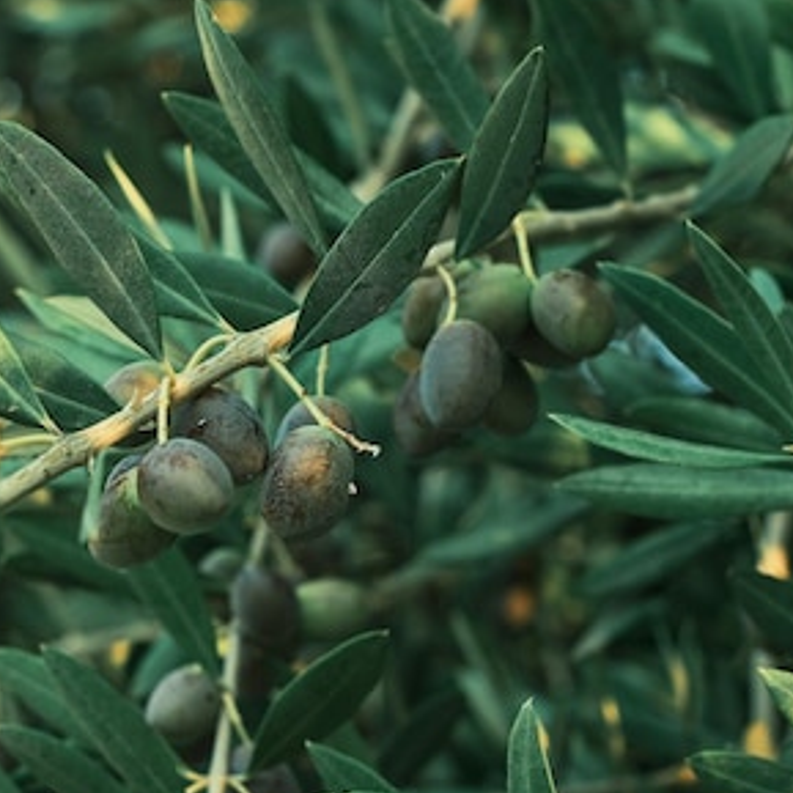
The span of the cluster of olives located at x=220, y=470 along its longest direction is 4.2 cm.
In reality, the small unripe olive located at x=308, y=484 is 1.4 cm wide.
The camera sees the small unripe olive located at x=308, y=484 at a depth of 52.1 cm.
